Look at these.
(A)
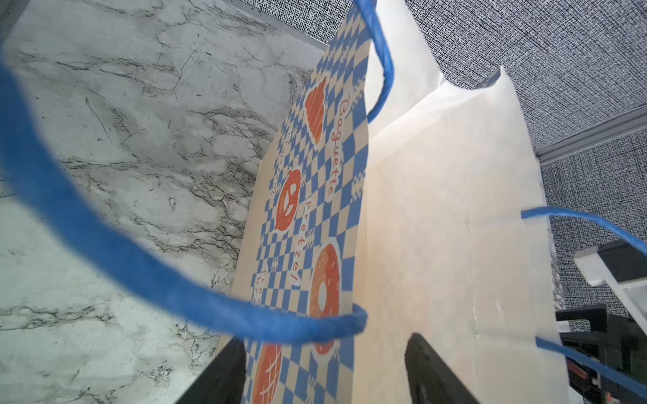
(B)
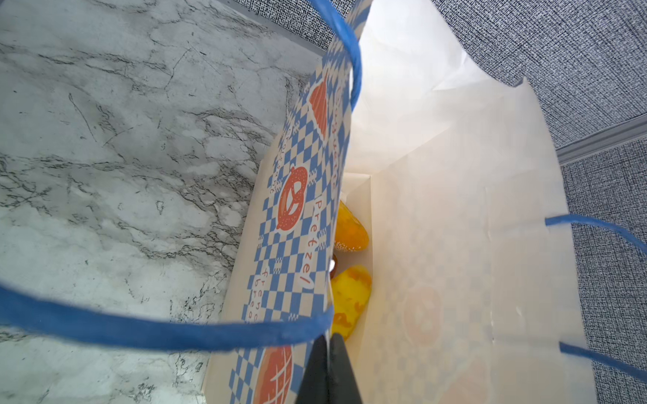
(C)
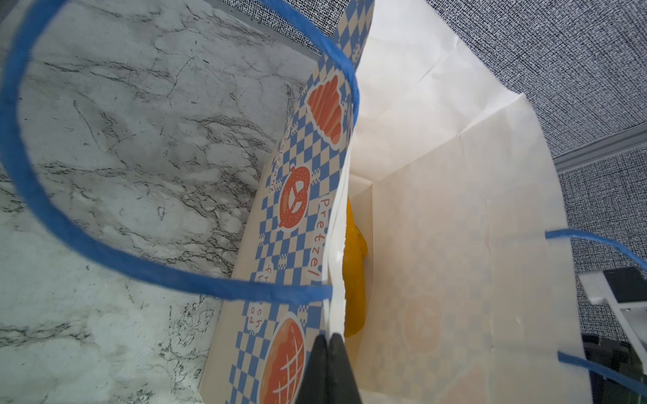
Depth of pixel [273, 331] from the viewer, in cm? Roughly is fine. 12 cm
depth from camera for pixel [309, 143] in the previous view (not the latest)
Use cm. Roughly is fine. 15 cm
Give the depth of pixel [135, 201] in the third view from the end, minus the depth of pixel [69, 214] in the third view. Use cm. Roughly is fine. 4 cm
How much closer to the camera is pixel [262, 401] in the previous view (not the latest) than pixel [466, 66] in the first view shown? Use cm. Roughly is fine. 44 cm
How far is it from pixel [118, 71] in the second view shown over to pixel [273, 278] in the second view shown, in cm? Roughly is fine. 33 cm
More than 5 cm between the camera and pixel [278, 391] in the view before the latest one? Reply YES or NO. YES
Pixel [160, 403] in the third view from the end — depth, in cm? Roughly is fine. 6 cm
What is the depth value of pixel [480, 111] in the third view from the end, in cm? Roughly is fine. 18 cm
